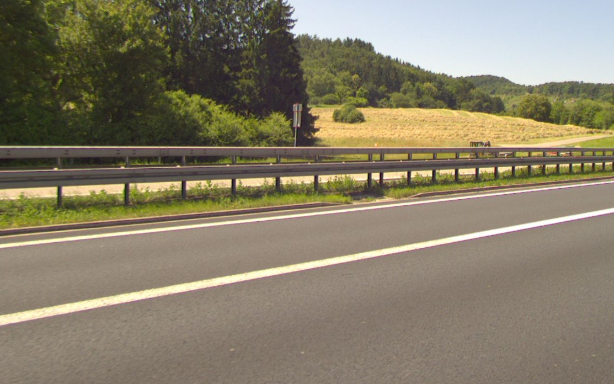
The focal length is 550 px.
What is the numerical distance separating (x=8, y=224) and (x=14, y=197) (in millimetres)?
1471

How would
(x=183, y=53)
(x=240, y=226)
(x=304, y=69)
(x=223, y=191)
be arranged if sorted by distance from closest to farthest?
(x=240, y=226)
(x=223, y=191)
(x=183, y=53)
(x=304, y=69)

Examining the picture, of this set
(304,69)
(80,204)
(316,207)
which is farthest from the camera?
(304,69)

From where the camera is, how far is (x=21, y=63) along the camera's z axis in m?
27.9

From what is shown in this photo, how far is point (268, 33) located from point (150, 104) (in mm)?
30557

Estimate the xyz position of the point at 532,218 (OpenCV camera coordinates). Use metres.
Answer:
(4.50, 0.51, 10.85)

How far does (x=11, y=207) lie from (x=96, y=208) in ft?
5.10

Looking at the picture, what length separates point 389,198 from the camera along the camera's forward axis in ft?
50.4

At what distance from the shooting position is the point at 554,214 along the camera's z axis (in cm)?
1152

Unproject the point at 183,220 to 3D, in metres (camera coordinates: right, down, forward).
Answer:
(-2.33, 0.52, 10.54)

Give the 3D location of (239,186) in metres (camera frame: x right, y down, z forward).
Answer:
(-1.72, -0.15, 14.03)

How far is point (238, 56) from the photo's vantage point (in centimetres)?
5747

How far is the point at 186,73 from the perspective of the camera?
56.9 metres

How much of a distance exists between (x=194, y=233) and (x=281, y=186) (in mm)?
5668

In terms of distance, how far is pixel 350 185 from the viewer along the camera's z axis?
16281 mm

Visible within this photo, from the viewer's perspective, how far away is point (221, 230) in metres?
9.55

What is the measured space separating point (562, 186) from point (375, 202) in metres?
8.95

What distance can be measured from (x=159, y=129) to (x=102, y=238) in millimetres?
21157

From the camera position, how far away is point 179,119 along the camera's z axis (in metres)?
30.4

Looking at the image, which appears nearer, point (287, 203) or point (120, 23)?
point (287, 203)

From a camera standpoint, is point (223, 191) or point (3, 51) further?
point (3, 51)

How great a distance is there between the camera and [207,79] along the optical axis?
57419mm

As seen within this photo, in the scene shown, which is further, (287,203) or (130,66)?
(130,66)
